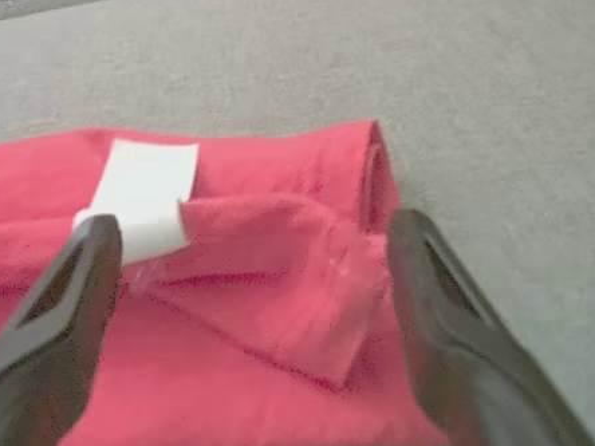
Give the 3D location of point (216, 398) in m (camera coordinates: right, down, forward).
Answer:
(-0.019, 0.040, 0.154)

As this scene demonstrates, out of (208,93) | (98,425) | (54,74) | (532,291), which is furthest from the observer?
(54,74)

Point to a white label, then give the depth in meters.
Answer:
(142, 189), 0.178 meters

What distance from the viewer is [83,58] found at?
29.6 centimetres

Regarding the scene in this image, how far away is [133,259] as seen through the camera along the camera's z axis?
154mm

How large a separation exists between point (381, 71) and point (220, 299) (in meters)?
0.133

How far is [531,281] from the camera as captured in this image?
17.9cm

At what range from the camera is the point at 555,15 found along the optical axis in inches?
11.19

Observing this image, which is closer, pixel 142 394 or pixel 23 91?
pixel 142 394

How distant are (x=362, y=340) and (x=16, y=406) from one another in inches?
3.45

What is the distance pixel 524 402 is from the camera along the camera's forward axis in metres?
0.076

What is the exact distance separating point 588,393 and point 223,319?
85 mm

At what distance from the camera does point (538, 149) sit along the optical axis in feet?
0.707

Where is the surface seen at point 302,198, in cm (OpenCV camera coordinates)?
(0.1, -0.6, 15.4)

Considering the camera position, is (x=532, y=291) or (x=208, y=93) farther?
(x=208, y=93)

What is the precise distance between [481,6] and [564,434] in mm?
260

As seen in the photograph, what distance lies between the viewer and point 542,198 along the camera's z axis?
19.9 cm

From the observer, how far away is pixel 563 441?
0.071 meters
